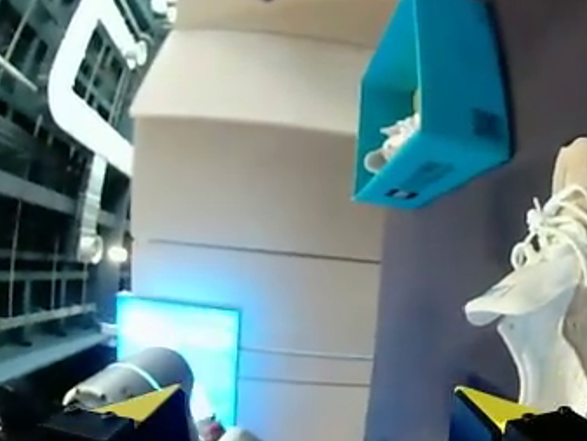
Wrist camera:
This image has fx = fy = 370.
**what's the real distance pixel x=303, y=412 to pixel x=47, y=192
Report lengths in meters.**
About 6.143 meters

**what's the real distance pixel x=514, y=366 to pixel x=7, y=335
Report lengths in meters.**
About 7.039 meters

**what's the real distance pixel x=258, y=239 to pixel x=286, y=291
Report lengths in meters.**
About 0.325 meters

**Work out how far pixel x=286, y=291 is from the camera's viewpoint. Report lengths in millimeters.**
About 1995 millimeters

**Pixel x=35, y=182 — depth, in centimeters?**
About 529.5 centimeters

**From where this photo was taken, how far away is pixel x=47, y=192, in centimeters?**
About 563.4 centimeters

